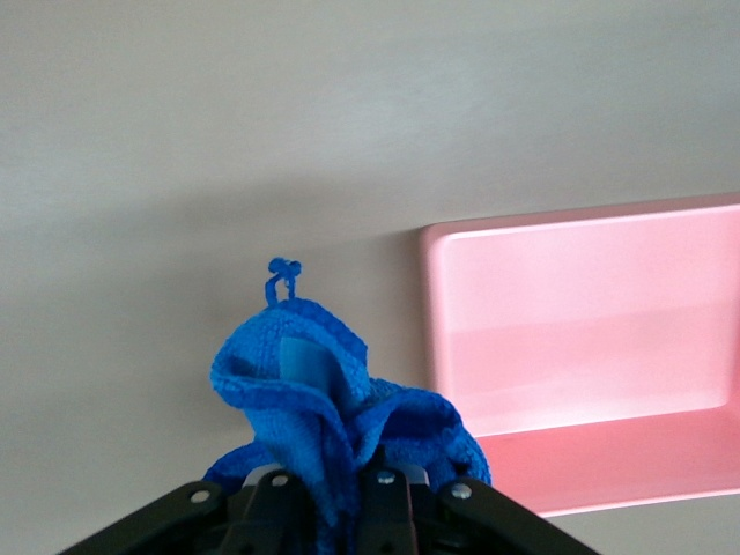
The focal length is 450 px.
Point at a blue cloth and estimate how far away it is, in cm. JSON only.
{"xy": [291, 367], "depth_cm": 13.3}
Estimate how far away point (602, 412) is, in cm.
44.8
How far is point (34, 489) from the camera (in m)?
0.429
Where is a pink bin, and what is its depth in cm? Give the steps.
Position in the image: (584, 326)
Edge pixels: (578, 209), (608, 507)
Span in pixels = sqrt((608 - 578)^2 + (507 - 209)^2) = 300 px
Actual span: about 25.2 cm
Distance from the camera = focal length * actual span / span in pixels = 450 * 25.2 / 300 = 37.8 cm
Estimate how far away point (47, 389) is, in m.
0.401
